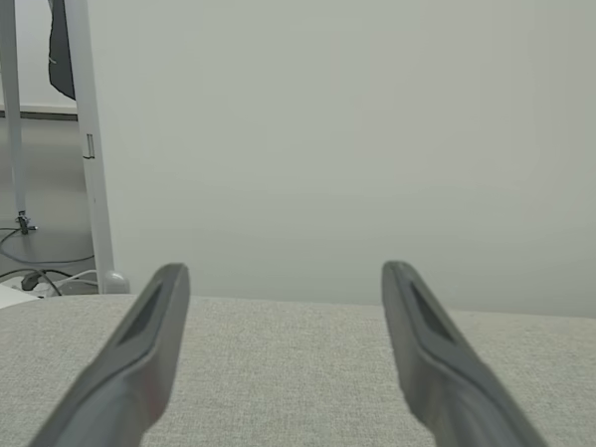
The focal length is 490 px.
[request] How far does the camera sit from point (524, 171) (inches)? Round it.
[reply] 23 in.
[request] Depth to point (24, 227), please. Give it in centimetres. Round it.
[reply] 125 cm.
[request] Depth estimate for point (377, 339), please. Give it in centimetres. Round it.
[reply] 38 cm.
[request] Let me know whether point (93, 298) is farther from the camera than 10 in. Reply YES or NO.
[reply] YES.
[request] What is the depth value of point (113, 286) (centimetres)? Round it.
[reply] 68 cm.
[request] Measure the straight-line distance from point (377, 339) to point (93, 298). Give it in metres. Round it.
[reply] 0.26 m.
